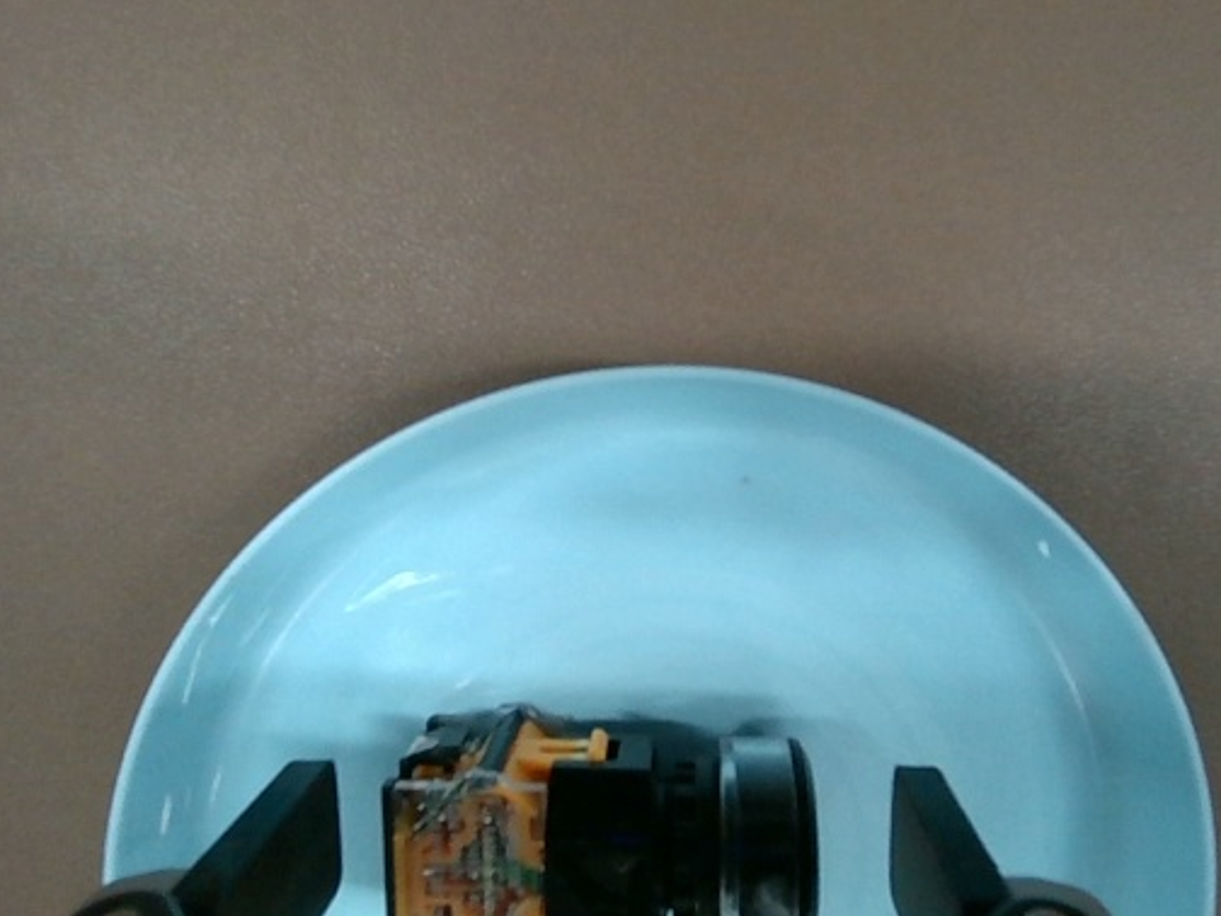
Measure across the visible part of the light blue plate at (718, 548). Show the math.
True size ≈ 17.0 cm
Edge pixels: (146, 701), (1181, 701)
Apparent size = 1181 - 146 = 1035 px
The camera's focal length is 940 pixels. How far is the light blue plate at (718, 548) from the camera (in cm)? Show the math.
Distance = focal length * true size / apparent size = 940 * 17.0 / 1035 = 15.4 cm
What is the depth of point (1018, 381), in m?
0.170
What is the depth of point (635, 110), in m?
0.162
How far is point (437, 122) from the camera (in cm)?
16.0
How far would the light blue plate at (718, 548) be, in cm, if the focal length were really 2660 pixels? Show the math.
Distance = focal length * true size / apparent size = 2660 * 17.0 / 1035 = 43.7 cm
